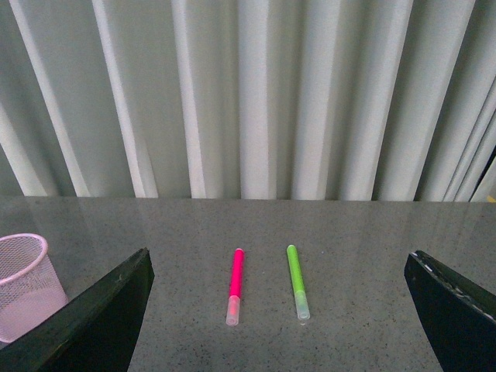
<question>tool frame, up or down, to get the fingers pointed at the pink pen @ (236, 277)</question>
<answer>down</answer>
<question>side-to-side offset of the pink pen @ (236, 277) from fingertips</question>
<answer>left: 0.025 meters</answer>
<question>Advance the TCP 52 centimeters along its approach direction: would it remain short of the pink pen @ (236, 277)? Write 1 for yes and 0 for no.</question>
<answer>0</answer>
